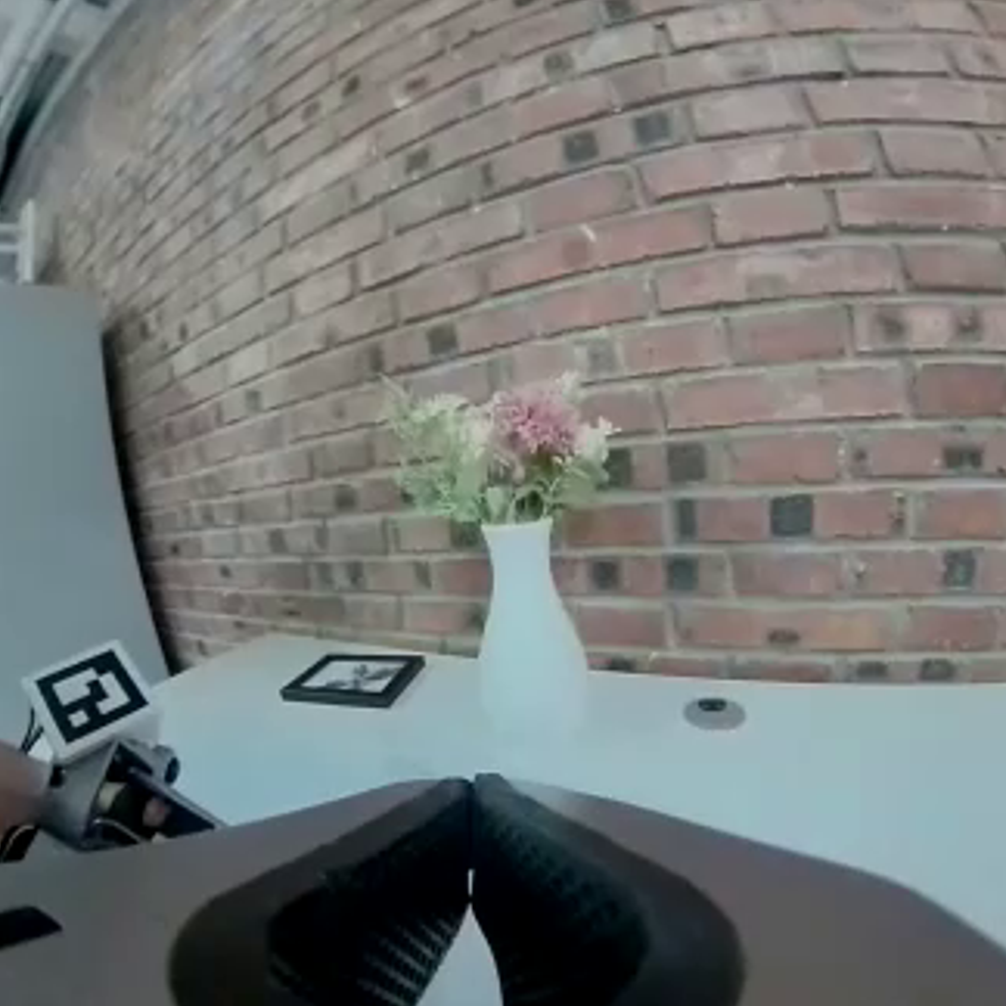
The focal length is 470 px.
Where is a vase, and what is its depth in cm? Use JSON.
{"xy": [529, 666], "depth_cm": 38.6}
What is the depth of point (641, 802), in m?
0.326
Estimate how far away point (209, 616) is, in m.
0.959
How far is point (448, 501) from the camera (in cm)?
38.1
